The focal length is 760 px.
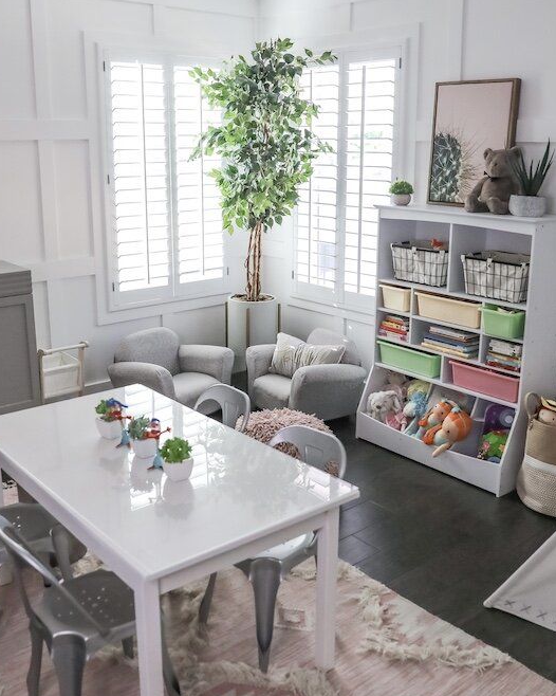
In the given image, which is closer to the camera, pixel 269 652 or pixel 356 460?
pixel 269 652

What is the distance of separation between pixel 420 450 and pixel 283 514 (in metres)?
2.36

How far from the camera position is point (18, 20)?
490 centimetres

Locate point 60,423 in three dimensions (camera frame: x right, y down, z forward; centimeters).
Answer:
(-99, 34, 348)

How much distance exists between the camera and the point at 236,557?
257 centimetres

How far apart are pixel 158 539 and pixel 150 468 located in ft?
1.81

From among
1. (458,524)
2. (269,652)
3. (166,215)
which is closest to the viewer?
(269,652)

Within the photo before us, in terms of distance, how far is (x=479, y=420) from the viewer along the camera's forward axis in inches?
191

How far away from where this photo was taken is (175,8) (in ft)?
18.5

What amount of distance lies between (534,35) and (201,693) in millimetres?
3838

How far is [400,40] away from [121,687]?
4.21m

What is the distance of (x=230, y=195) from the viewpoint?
18.4 feet

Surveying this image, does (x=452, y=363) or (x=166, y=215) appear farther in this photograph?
(x=166, y=215)

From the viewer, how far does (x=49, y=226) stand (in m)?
5.31

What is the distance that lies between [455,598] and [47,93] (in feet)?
13.3

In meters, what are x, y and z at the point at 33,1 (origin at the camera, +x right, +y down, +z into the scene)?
(-1.62, -2.29, 4.91)

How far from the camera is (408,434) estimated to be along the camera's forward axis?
4925 millimetres

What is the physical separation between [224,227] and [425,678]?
370 cm

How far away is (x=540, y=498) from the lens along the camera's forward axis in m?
4.24

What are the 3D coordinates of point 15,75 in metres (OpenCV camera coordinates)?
(-1.75, -1.81, 4.96)

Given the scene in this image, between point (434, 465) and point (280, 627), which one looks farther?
point (434, 465)

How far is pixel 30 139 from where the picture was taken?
5.09 metres

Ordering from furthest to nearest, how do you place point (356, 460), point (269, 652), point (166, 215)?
point (166, 215)
point (356, 460)
point (269, 652)
